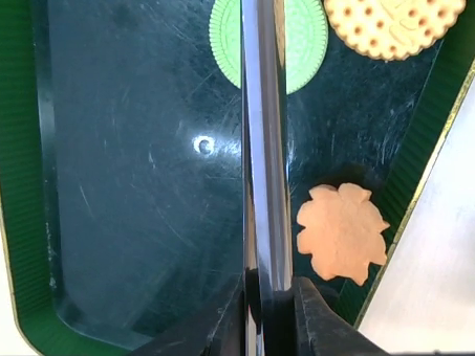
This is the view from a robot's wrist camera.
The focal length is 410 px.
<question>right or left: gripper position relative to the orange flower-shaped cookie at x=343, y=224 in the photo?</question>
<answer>left</answer>
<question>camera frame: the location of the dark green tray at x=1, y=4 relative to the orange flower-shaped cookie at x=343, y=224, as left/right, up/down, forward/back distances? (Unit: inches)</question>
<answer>left: 5.3, up: 3.3, back: 0.5</answer>
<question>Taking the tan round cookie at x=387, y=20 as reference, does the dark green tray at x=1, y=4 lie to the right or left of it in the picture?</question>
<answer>left</answer>
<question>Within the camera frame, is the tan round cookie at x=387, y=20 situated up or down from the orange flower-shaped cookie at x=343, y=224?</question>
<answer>up</answer>
